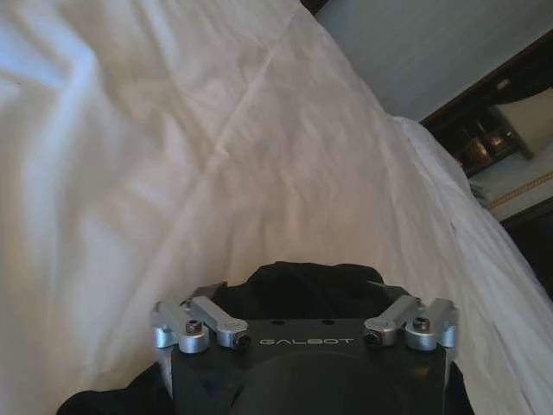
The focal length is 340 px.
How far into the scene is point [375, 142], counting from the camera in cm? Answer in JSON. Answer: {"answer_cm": 87.5}
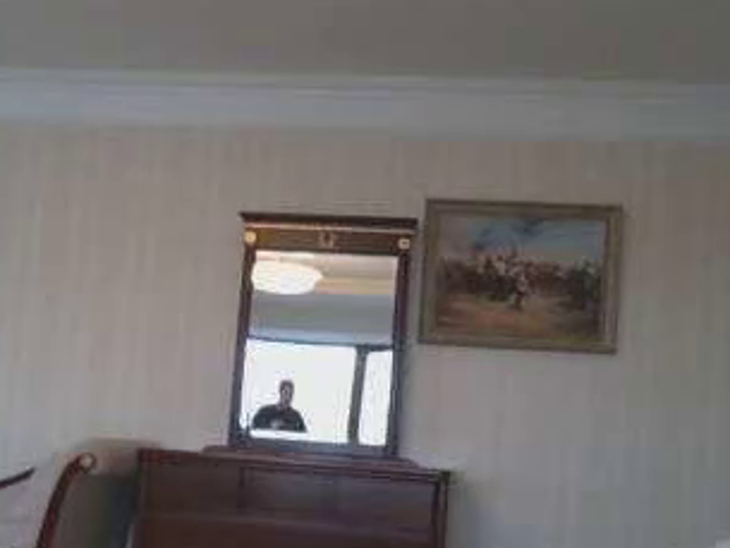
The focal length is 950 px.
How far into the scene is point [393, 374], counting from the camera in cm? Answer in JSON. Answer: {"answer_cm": 379.4}
